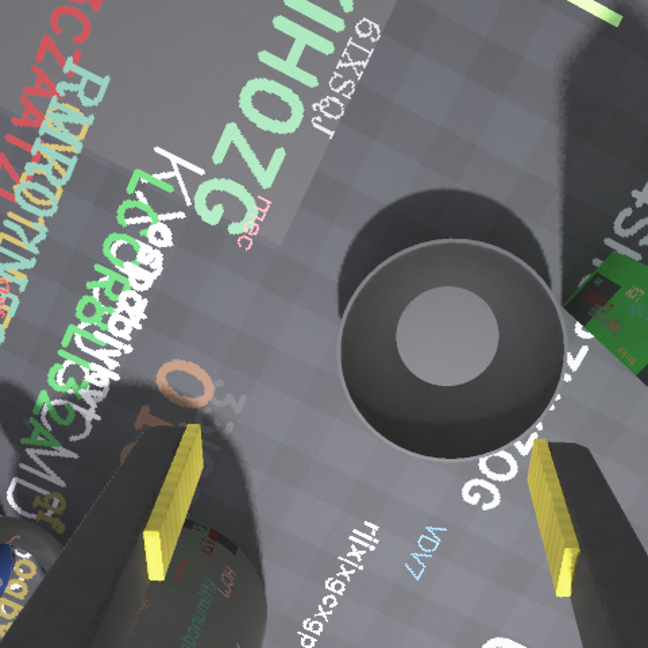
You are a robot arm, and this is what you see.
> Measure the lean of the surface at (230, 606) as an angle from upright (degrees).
2
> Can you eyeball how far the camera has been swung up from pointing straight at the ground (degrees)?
14
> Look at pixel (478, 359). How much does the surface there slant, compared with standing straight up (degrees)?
90
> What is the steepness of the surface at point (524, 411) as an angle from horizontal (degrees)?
63
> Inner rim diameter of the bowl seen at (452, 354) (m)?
0.080
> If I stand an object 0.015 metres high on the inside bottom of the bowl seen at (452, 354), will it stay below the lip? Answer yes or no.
yes
